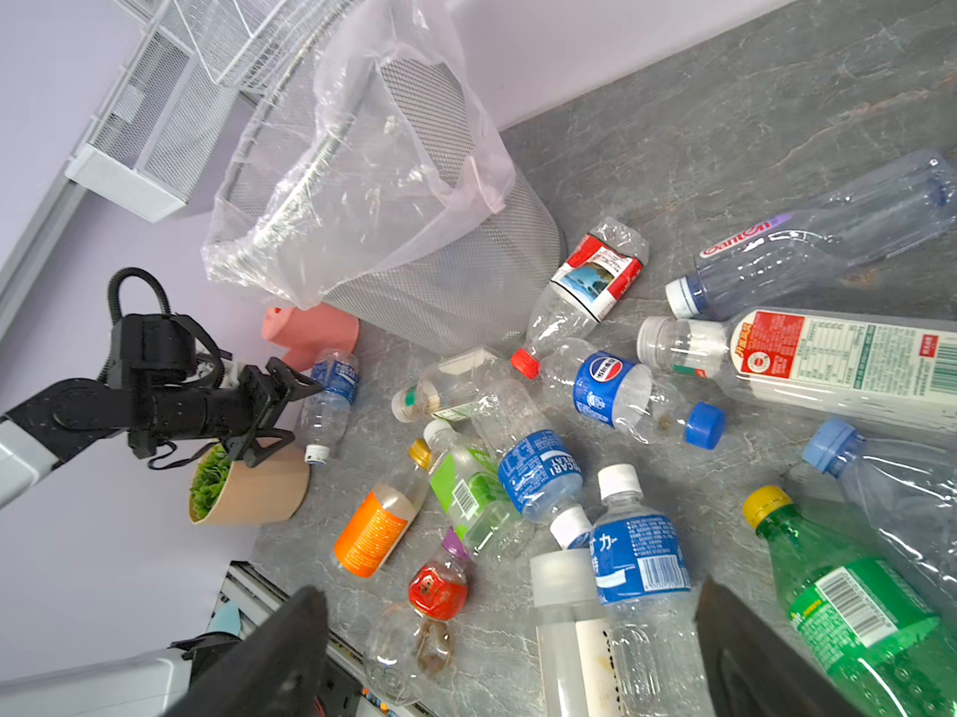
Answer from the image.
Q1. In gripper-forward terms, how far away is the blue label at (638, 556) from the tips? (in mm)
A1. About 142 mm along the axis.

Q2. Do I correct left or right to get aligned with the white-labelled bottle at (906, 375)?
A2. Pretty sure it's right.

Q3. I'm aiming for the blue label at (638, 556): left or right from here?
A3. Confirmed: right.

Q4. How far should I advance the hand so its fingertips are level with the white-labelled bottle at (906, 375)? (in mm)
A4. Approx. 143 mm.

